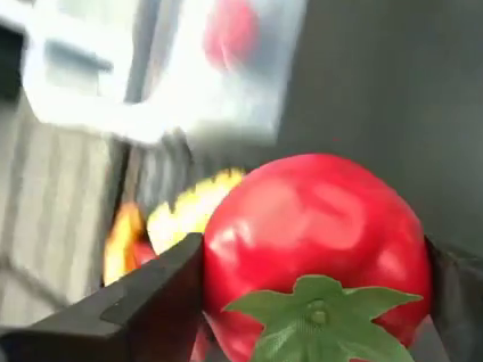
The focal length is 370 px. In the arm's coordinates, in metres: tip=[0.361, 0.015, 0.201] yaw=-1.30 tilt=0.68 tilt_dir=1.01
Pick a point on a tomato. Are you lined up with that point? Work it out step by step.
Tomato: at (314, 277)
Spot straight below the gripper: (315, 249)
Offset right in the image ≈ 0.011 m
Offset up in the image ≈ -0.005 m
Image right, in the arm's axes = (cos(yaw), sin(yaw)) = (cos(-1.30), sin(-1.30)) = (0.267, -0.964)
Image up, in the arm's axes = (-sin(yaw), cos(yaw)) = (0.964, 0.267)
Move = offset right * image right + offset up * image up = 0.011 * (0.267, -0.964) + (-0.005) * (0.964, 0.267) = (-0.002, -0.012) m
New position = tip + move = (0.361, 0.015) + (-0.002, -0.012) = (0.359, 0.003) m
Length of the move = sqrt((-0.002)^2 + (-0.012)^2) = 0.012 m
Lined up (within 0.02 m)? 0.012 < 0.02, so yes
